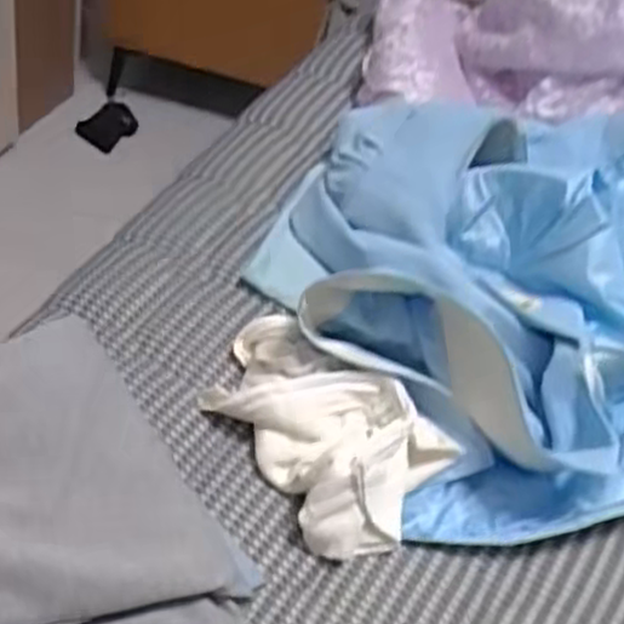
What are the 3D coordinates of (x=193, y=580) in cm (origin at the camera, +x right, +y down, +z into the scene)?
(-7.7, 17.8, 53.6)

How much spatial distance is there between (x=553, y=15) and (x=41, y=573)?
31.16 inches

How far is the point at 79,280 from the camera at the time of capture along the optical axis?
31.94 inches

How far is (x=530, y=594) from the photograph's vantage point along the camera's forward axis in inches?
27.35

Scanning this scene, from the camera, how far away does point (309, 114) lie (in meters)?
1.041

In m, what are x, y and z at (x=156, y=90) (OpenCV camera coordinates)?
(-0.339, -0.459, 1.864)

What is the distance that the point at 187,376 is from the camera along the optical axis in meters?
0.746

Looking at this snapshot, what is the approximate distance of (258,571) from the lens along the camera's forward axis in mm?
632

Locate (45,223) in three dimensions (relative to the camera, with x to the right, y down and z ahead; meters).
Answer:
(-0.504, -0.167, 1.576)

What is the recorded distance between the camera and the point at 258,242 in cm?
87.4

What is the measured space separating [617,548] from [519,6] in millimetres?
606

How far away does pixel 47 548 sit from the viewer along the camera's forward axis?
50.2 cm

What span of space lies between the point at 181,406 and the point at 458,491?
244 millimetres

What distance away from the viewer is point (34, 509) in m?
0.523

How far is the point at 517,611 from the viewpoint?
683mm

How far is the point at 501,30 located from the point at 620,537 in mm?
583
